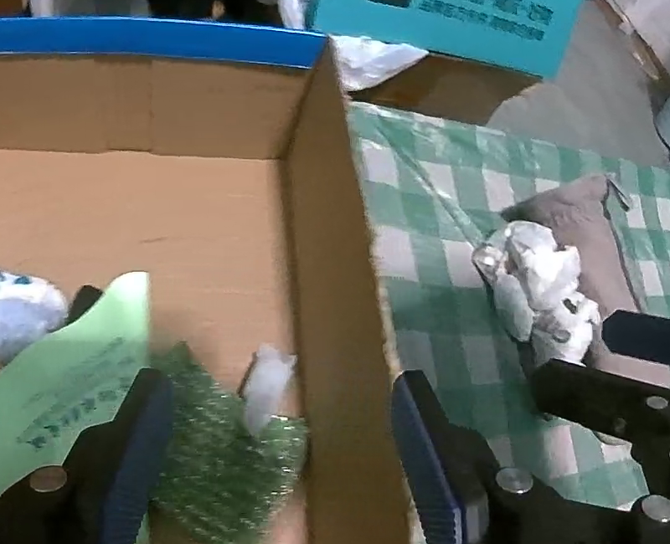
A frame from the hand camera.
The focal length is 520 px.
What distance separates the small white scrap located at (268, 382) from the camera?
Answer: I'd estimate 0.270m.
Estimate depth: the green checked cloth located at (458, 185).
Answer: The camera is 0.386m from the green checked cloth located at (458, 185).
If I'm looking through this camera, how far away is the light green sheet located at (55, 385)?
Answer: I'd estimate 0.196m.
